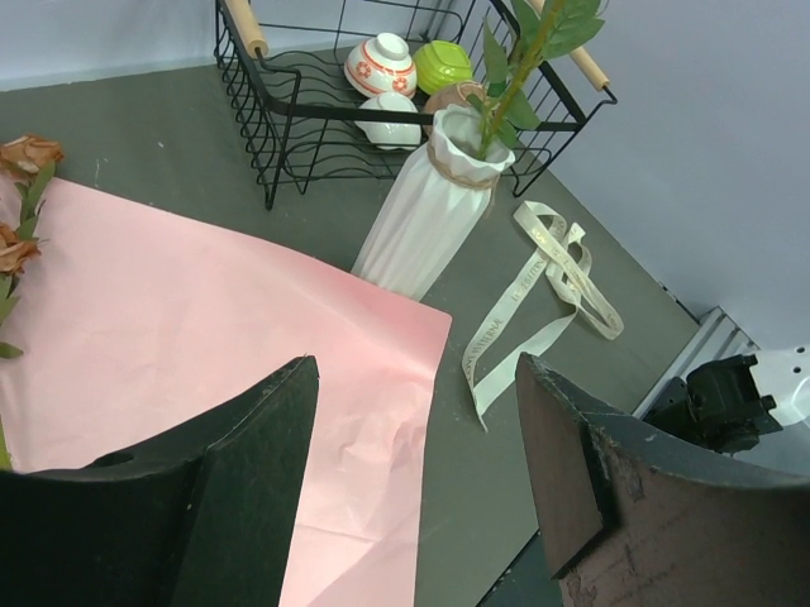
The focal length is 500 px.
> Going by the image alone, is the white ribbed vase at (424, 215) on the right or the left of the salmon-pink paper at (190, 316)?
right
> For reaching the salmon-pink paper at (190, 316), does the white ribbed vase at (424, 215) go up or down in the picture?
down
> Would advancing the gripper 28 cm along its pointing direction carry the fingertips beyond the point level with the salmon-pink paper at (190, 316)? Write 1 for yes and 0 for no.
1
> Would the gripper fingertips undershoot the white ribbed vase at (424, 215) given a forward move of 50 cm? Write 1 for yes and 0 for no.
0
